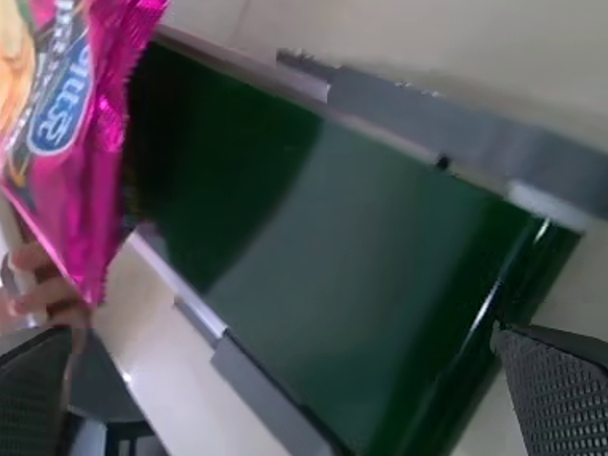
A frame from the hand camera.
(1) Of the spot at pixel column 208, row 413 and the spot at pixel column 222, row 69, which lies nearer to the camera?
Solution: The spot at pixel column 222, row 69.
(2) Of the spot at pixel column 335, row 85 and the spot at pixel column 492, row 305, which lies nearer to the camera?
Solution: The spot at pixel column 492, row 305.
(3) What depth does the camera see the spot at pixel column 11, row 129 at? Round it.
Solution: The depth is 22 cm.
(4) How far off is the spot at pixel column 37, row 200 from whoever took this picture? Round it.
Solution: It's 20 cm away.
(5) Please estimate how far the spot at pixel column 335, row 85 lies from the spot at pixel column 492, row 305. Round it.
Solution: Looks like 7 cm.
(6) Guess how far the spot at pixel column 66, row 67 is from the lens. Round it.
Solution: I'd say 19 cm.
